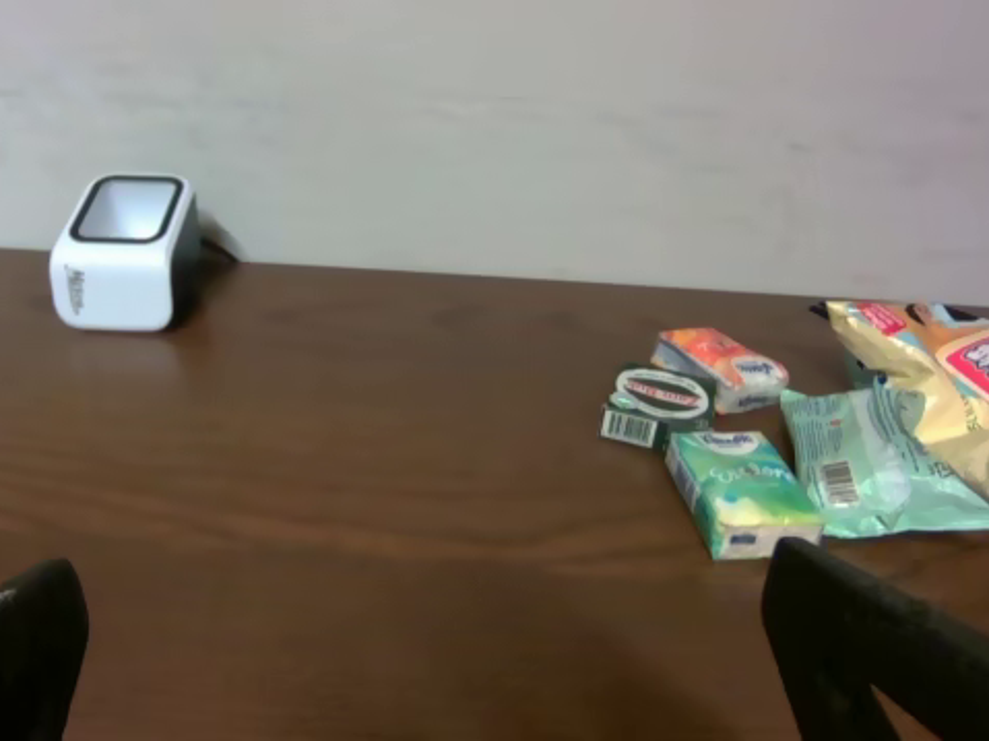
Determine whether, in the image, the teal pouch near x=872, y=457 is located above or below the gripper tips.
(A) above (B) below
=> A
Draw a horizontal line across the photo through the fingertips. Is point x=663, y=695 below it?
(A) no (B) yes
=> B
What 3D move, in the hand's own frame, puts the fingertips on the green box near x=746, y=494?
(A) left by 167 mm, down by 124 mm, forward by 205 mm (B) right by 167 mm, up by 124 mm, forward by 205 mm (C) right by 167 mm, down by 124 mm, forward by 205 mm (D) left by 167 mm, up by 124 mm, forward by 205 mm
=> C
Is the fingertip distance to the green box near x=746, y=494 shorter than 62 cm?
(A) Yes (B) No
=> A
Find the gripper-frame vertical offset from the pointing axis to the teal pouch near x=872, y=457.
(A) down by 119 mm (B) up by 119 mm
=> A
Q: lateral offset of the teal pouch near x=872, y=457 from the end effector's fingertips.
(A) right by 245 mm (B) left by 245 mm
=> A
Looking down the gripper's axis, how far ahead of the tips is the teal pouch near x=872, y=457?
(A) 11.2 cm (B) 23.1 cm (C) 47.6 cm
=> B
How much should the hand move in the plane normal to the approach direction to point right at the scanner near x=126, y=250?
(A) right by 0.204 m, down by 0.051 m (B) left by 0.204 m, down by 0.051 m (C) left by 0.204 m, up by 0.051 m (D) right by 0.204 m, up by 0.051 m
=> B
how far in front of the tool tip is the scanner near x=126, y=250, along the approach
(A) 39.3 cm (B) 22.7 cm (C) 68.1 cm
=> A
